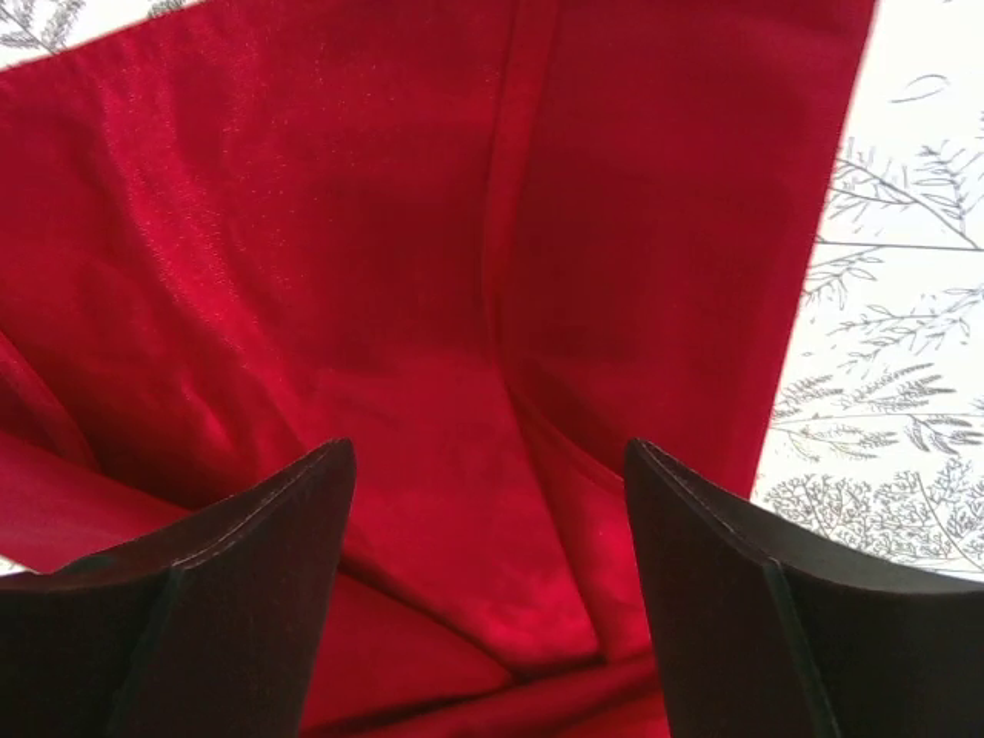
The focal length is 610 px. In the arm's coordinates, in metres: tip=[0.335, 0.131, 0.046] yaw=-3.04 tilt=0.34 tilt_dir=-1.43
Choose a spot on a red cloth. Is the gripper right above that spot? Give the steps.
Red cloth: at (486, 239)
Where the gripper would land: (489, 382)
Gap right in the image ≈ -0.001 m
Gap up in the image ≈ 0.044 m
Image right, in the arm's axes = (cos(yaw), sin(yaw)) = (cos(-3.04), sin(-3.04)) = (-0.995, -0.101)
Image up, in the arm's axes = (-sin(yaw), cos(yaw)) = (0.101, -0.995)
Move = gap right × image right + gap up × image up = -0.001 × (-0.995, -0.101) + 0.044 × (0.101, -0.995) = (0.005, -0.044) m
Target = tip + move = (0.335, 0.131) + (0.005, -0.044) = (0.340, 0.087) m
Length of the move = √(0.005² + (-0.044)²) = 0.044 m
Lined up (within 0.02 m)? 0.044 ≥ 0.02, so no
